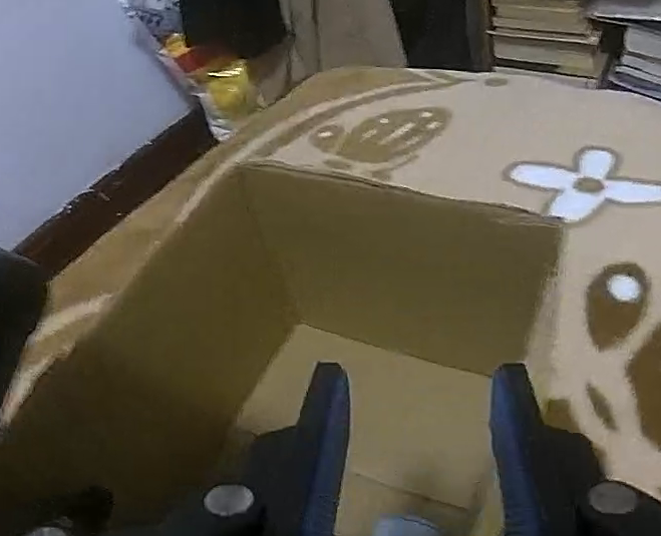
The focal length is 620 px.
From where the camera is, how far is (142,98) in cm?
123.2

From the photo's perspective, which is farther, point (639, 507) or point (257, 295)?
point (257, 295)

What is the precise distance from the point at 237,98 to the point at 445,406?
99.3cm

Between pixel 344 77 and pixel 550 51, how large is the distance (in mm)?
605

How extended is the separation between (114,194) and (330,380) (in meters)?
1.236

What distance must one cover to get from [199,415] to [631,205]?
10.97 inches

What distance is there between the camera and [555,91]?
1.603 ft

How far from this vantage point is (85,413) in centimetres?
21.2

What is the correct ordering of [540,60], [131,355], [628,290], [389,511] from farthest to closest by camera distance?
[540,60] > [628,290] > [389,511] > [131,355]

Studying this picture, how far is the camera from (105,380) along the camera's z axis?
21.8 cm

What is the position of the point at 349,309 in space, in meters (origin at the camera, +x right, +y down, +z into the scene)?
(0.009, 0.020, 0.299)

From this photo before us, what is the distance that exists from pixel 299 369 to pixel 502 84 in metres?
0.334

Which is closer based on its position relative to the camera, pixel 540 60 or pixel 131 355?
pixel 131 355

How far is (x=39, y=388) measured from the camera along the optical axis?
0.193 meters

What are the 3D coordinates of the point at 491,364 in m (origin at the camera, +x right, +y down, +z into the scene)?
(0.073, 0.045, 0.275)

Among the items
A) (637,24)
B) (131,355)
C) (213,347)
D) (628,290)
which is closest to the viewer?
(131,355)

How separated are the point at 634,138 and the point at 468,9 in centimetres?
76.3

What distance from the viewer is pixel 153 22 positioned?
1.049 m

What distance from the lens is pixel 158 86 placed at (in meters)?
1.247

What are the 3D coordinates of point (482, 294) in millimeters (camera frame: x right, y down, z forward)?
(61, 11, 244)

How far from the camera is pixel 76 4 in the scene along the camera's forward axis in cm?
102.5

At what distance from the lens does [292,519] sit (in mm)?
80

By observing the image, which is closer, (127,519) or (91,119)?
(127,519)
